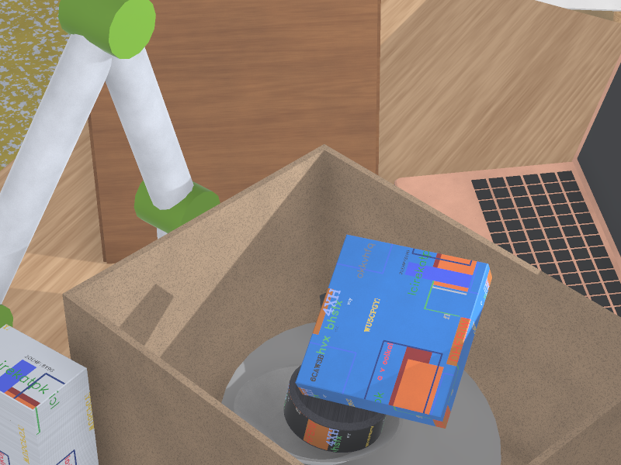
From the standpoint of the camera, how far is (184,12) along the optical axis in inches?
64.84

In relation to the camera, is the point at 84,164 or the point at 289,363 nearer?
the point at 289,363

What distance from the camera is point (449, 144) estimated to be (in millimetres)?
1985

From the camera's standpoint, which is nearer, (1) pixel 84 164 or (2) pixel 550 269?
(2) pixel 550 269

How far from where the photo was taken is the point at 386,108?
204.3 cm

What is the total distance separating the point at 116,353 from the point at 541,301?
13.94 inches

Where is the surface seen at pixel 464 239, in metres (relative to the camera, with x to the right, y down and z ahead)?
(0.132, 0.006, 1.509)

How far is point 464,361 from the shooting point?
142.6 cm

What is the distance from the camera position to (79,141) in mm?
1999

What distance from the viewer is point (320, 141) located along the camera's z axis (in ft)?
5.74

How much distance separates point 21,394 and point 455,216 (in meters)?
0.60

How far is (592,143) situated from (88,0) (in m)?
0.66

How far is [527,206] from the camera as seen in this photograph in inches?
73.76

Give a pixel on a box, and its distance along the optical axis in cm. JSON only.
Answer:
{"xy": [395, 330], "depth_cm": 142.7}

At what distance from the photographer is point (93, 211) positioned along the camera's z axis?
6.218ft

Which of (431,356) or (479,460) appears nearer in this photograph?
(431,356)

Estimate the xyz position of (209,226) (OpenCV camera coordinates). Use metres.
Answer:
(-0.088, -0.005, 1.533)

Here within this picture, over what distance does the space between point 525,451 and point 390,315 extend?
0.766ft
